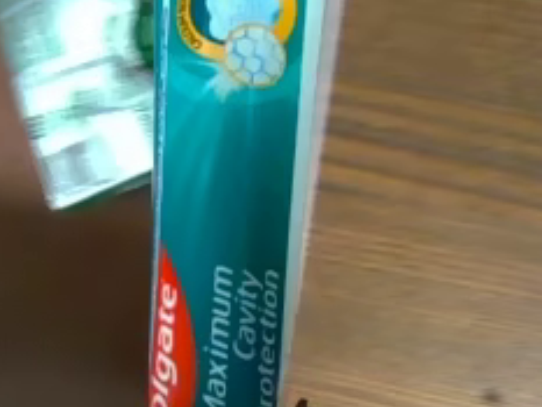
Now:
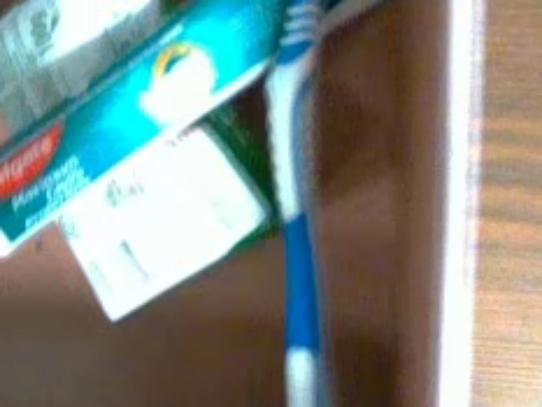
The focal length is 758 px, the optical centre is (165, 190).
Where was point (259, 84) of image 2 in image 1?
hidden
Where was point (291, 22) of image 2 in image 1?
out of view
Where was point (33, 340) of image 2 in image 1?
out of view
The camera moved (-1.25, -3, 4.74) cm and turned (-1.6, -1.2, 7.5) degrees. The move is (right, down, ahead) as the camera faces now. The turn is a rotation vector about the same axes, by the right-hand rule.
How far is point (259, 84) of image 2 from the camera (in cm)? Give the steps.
Same point in image 1: hidden, so can't triangulate
Depth ~ 20.2 cm
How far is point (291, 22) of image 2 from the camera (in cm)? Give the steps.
Same point in image 1: out of view, so can't triangulate
Depth ~ 17.8 cm
